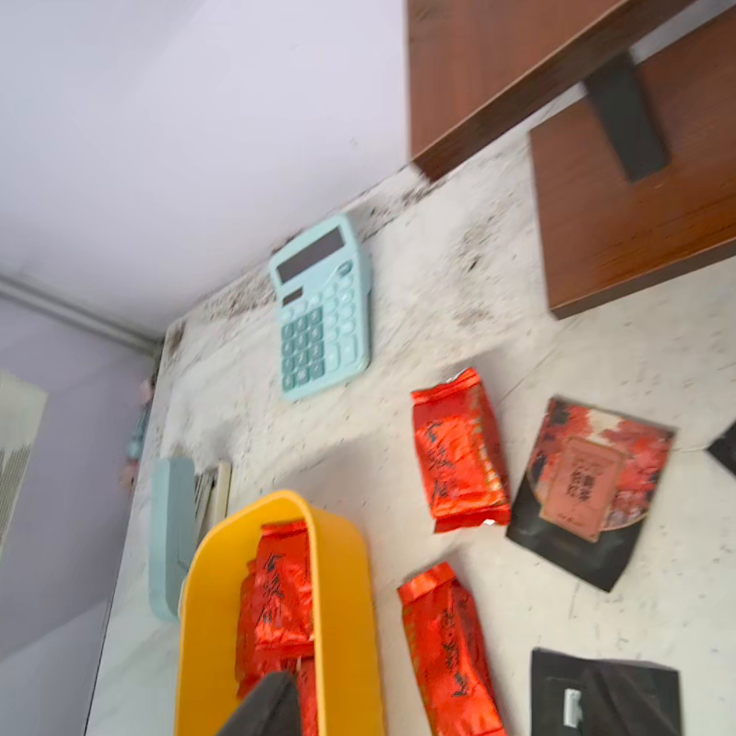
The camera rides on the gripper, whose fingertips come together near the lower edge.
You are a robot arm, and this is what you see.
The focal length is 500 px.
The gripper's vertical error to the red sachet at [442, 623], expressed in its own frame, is 0.17 m down.
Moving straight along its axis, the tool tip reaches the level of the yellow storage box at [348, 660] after 0.16 m.
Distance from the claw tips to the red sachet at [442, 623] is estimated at 0.24 m.
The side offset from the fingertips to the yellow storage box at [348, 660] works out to 0.06 m left.
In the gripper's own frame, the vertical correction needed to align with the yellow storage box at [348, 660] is 0.19 m down.
